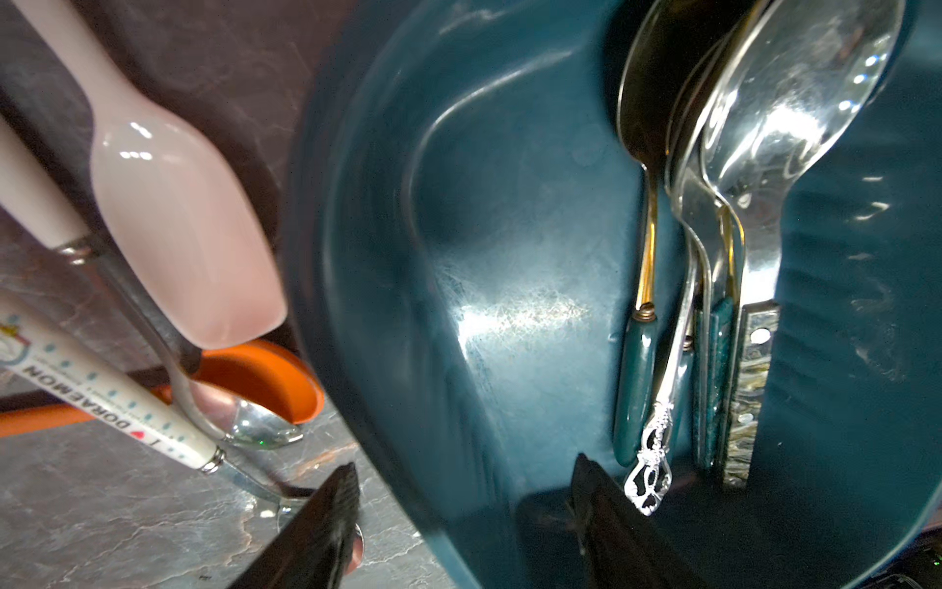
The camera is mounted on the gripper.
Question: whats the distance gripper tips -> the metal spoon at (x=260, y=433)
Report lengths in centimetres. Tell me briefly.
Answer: My estimate: 8.4 centimetres.

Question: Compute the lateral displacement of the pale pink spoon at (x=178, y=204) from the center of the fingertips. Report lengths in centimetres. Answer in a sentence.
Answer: It comes to 7.8 centimetres left.

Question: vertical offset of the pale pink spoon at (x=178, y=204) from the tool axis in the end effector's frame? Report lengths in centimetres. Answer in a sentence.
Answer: In the end effector's frame, the vertical correction needed to align with the pale pink spoon at (x=178, y=204) is 6.8 centimetres up.

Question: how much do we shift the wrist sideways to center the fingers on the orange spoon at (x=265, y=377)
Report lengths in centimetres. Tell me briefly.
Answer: Best guess: 7.0 centimetres left.

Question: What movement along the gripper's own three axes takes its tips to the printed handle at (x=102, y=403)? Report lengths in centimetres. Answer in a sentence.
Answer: I'd say 10.9 centimetres left, 1.6 centimetres up and 1.2 centimetres forward.

